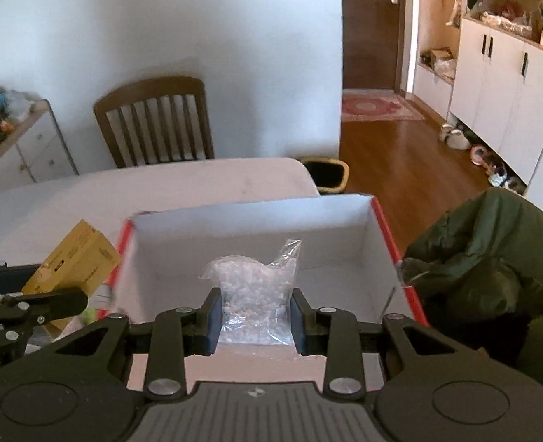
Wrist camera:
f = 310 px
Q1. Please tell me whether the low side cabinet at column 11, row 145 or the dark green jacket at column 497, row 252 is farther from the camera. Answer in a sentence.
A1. The low side cabinet is further.

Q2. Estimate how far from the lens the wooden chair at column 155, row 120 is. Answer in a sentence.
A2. The depth is 113.3 cm.

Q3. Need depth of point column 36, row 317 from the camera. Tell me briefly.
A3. Roughly 12.1 cm from the viewpoint.

